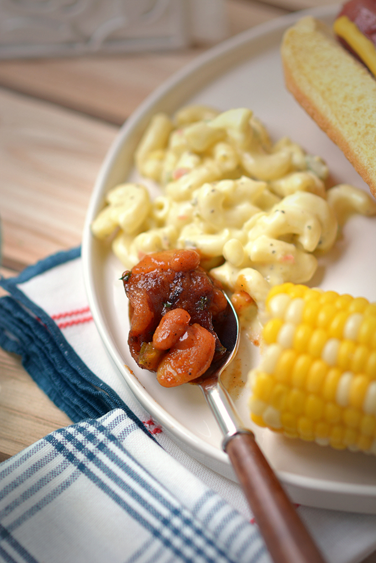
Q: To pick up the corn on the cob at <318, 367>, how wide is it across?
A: 1.8 inches
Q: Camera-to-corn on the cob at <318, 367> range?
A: 7.7 inches
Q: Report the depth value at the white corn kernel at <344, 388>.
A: 7.6 inches
